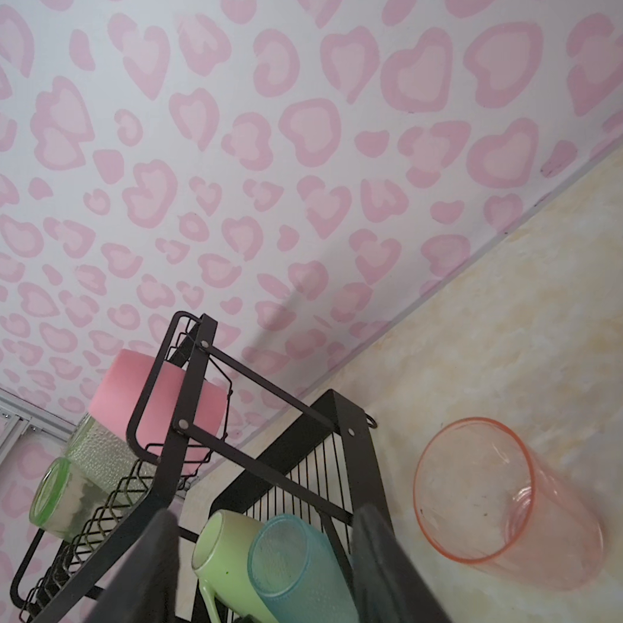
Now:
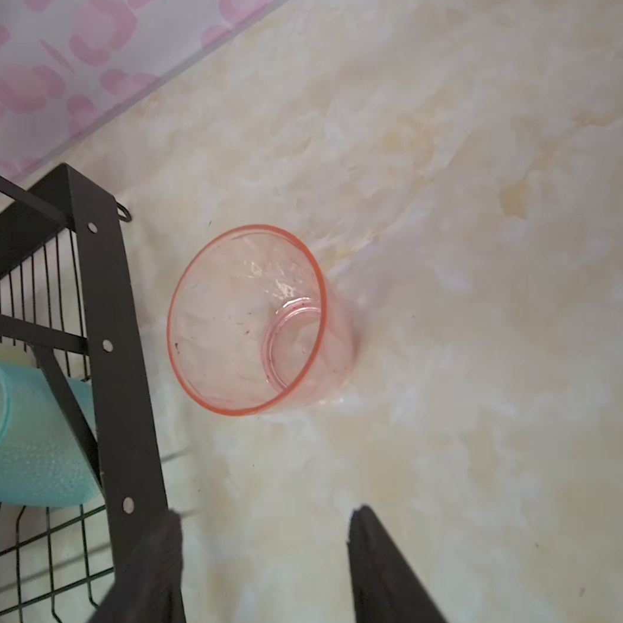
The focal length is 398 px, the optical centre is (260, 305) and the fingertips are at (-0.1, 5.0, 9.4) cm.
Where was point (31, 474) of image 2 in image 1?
[320, 612]
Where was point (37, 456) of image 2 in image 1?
[325, 596]
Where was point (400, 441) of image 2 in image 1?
out of view
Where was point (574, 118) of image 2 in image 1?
out of view
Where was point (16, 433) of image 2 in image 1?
[313, 573]
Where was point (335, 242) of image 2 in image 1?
[560, 433]
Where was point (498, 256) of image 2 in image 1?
out of view
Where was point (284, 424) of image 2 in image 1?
[541, 616]
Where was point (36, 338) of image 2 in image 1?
[323, 507]
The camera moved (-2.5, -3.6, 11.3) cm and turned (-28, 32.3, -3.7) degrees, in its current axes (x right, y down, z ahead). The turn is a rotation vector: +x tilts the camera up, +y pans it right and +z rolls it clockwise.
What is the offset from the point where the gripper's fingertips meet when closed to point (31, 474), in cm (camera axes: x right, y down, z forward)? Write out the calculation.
In image 1: (320, 612)
Lens distortion: small, but non-square pixels can throw off triangulation
Depth ≈ 21.1 cm
Right of the camera ≈ -12.2 cm
Down from the camera ≈ 8.4 cm
Offset = (right, down, depth) − fingertips = (-12.2, 8.4, 21.1) − (-0.1, 5.0, 9.4) = (-12.1, 3.4, 11.7) cm
If I closed now, would that point be between the fingertips? no
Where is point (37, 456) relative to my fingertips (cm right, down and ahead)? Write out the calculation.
In image 1: (325, 596)
Lens distortion: small, but non-square pixels can throw off triangulation
Depth ≈ 21.0 cm
Right of the camera ≈ -11.8 cm
Down from the camera ≈ 7.5 cm
Offset = (right, down, depth) − fingertips = (-11.8, 7.5, 21.0) − (-0.1, 5.0, 9.4) = (-11.7, 2.5, 11.6) cm
If I closed now, would that point be between the fingertips? no
